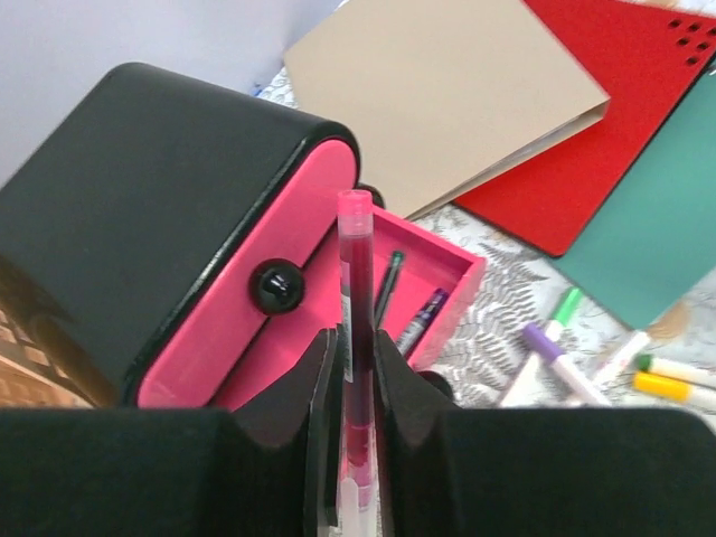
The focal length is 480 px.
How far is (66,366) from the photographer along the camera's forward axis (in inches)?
9.87

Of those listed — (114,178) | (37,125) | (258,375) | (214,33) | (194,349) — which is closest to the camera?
(194,349)

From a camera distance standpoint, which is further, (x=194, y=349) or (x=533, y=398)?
(x=533, y=398)

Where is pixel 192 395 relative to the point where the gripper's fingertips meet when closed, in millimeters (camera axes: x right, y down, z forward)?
(-85, 45, 99)

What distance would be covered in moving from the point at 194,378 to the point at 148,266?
0.061m

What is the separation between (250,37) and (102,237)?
14.59 inches

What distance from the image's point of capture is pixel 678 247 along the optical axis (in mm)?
341

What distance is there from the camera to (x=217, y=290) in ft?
0.776

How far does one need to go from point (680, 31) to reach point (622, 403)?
30.3 centimetres

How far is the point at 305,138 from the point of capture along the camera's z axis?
254 mm

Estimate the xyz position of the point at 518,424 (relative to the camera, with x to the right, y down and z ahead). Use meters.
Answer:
(0.011, 0.011, 0.033)

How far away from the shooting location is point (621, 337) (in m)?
0.330

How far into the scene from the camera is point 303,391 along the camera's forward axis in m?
0.092

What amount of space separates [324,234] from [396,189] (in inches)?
5.20

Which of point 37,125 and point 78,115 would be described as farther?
point 37,125

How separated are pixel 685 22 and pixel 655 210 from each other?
6.48 inches

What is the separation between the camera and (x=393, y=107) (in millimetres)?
465

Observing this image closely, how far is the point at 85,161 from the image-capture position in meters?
0.299

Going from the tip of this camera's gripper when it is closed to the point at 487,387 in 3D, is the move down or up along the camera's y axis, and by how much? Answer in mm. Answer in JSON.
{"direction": "down", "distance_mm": 65}

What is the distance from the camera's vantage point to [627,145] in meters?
0.369

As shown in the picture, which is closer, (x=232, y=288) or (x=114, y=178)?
(x=232, y=288)

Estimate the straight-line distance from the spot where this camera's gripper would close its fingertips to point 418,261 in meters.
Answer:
0.177

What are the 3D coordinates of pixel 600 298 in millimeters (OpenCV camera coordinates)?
(175, 21, 343)

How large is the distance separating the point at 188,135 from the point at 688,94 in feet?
1.262

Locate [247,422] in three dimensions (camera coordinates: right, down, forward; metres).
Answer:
(-0.017, 0.024, 0.076)

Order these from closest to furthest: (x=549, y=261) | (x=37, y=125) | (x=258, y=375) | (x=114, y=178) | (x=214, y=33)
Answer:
(x=114, y=178) < (x=258, y=375) < (x=549, y=261) < (x=37, y=125) < (x=214, y=33)

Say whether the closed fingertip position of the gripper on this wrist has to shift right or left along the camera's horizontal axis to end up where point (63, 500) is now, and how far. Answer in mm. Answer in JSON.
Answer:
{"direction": "left", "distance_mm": 18}
